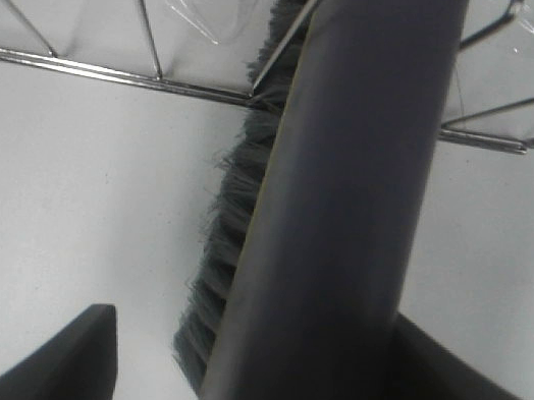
The TCP must translate sideways to align with the handle at x=339, y=236, by 1.9 cm right.
The distance separating the black bristles at x=226, y=236 from the fingertips is 7.8 cm.
The depth of the handle at x=339, y=236 is 9.9 cm.
